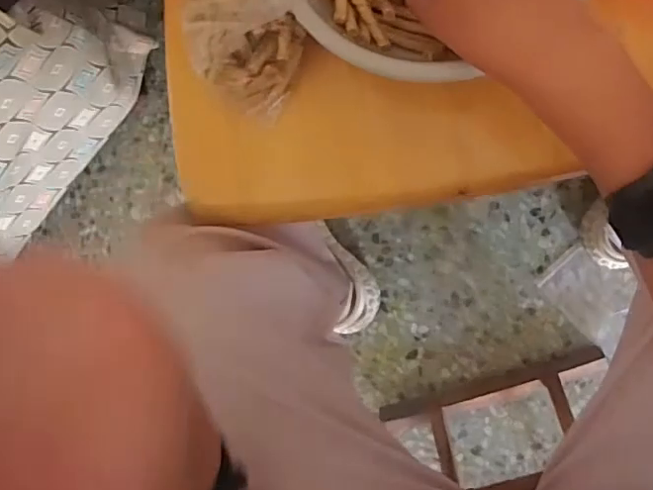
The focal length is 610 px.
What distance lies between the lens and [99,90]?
0.731 metres

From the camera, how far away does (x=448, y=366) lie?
0.823 m

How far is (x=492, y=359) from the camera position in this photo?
80.4 cm

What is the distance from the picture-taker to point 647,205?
0.238 metres

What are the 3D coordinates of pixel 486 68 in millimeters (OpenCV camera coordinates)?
(75, -84, 276)

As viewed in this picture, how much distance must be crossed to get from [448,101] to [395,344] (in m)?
0.516

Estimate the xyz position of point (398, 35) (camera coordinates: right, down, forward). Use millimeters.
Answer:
(42, -130, 364)

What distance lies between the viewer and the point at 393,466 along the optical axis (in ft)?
1.283

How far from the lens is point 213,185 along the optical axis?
0.426 metres

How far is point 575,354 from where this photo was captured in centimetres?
77.6

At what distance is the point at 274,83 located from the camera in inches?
15.15

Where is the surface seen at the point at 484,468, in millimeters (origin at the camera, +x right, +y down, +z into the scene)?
(211, 329, 826)

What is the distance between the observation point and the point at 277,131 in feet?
1.317
